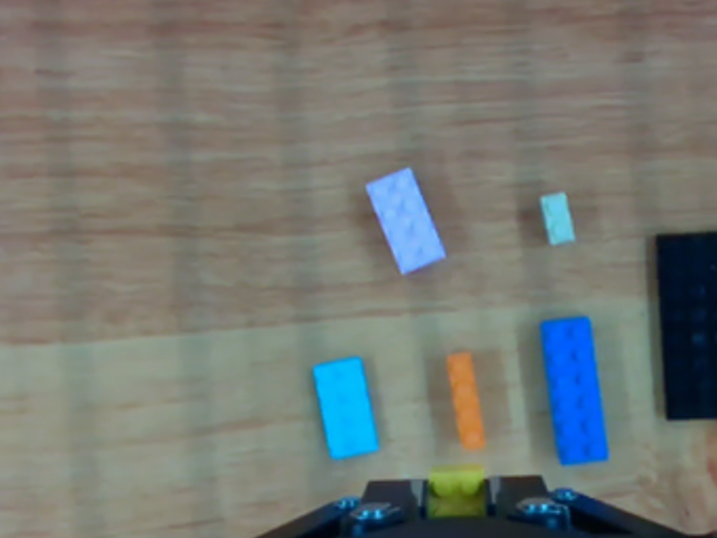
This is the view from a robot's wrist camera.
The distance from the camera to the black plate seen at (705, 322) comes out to 31.1 centimeters.
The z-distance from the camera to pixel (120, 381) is 33.9 centimeters.
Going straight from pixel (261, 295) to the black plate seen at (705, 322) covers 15.2 centimeters.
